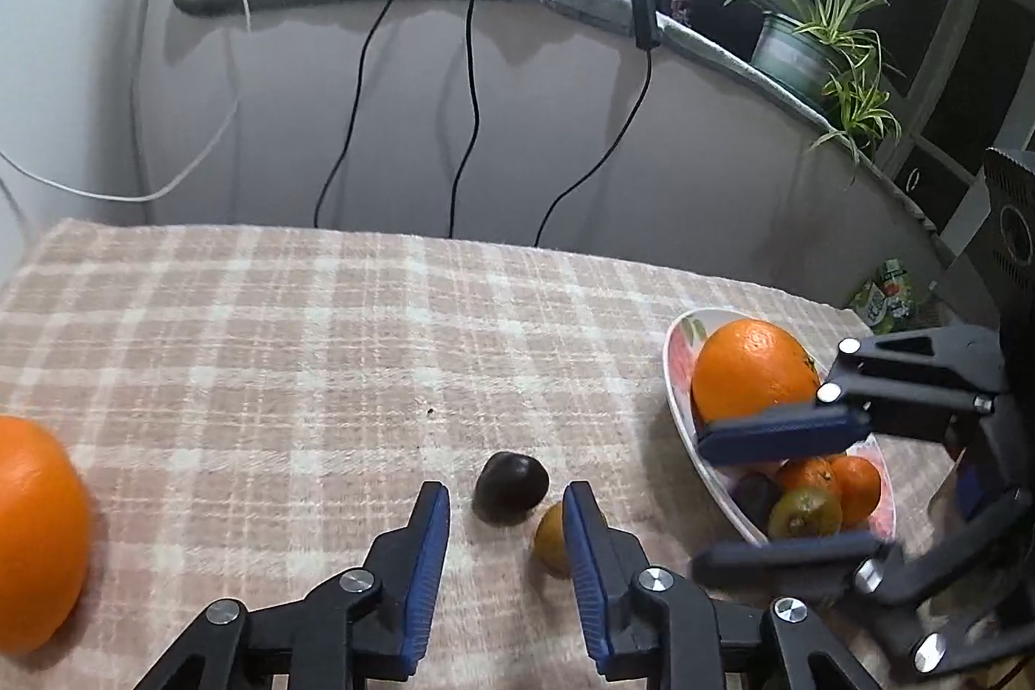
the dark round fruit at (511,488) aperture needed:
2.3 cm.
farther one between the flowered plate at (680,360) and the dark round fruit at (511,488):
The flowered plate.
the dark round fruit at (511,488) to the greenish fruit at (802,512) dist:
11.7 cm.
